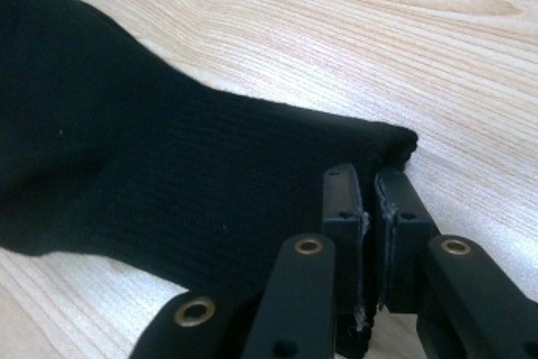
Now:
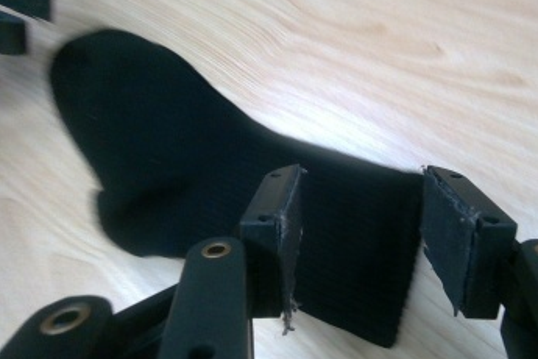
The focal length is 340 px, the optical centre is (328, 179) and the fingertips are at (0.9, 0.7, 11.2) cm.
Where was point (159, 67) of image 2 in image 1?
[70, 22]
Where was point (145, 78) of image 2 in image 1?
[51, 34]
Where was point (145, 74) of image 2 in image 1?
[51, 28]
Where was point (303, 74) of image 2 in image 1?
[245, 18]
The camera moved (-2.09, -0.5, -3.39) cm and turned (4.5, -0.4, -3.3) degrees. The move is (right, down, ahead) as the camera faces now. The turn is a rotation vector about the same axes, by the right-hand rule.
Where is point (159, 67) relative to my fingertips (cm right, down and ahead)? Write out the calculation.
Match in image 1: (70, 22)
Lens distortion: small
With the camera's turn undone = (70, 22) rotated by (-4.5, 0.4, 3.3) degrees = (91, 40)
Parallax in x = 91 - 159 = -68 px
Pixels from centre = 91 - 328 = -237 px
Depth = (focal length * move right - pixels from centre * move ahead) / parallax = (340 * (-2.09) - (-237) * (-3.39)) / (-68) = (-710.6 - 803.43) / (-68) = -1514.03 / (-68) = 22.3 cm
Right of the camera = (x - centre x) * depth / focal length = (159 - 328) * 22.3 / 340 = -11.1 cm
Down from the camera = (y - centre y) * depth / focal length = (67 - 179) * 22.3 / 340 = -7.3 cm
Offset = (right, down, depth) - fingertips = (-11.1, -7.3, 22.3) - (0.9, 0.7, 11.2) = (-12.0, -8.0, 11.1) cm
Would closing now pinch that exact spot? no
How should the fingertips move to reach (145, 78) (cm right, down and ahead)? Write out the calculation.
Match in image 1: (51, 34)
Lens distortion: small
With the camera's turn undone = (51, 34) rotated by (-4.5, 0.4, 3.3) degrees = (71, 50)
Parallax in x = 71 - 145 = -74 px
Pixels from centre = 71 - 328 = -257 px
Depth = (focal length * move right - pixels from centre * move ahead) / parallax = (340 * (-2.09) - (-257) * (-3.39)) / (-74) = (-710.6 - 871.23) / (-74) = -1581.83 / (-74) = 21.4 cm
Right of the camera = (x - centre x) * depth / focal length = (145 - 328) * 21.4 / 340 = -11.5 cm
Down from the camera = (y - centre y) * depth / focal length = (78 - 179) * 21.4 / 340 = -6.4 cm
Offset = (right, down, depth) - fingertips = (-11.5, -6.4, 21.4) - (0.9, 0.7, 11.2) = (-12.4, -7.1, 10.2) cm
Would closing now pinch that exact spot? no
